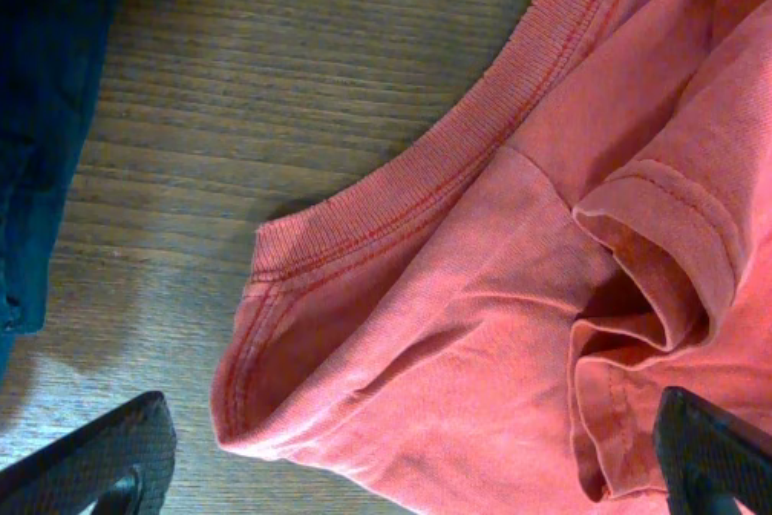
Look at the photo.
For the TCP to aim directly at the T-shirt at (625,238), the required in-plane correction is 2.2 in right and 0.6 in up.
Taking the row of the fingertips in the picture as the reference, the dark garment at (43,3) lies above it.
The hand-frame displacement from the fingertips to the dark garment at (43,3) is 3.3 in left, 2.8 in up and 2.0 in forward.
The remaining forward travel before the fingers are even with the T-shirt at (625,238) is 1.9 in.
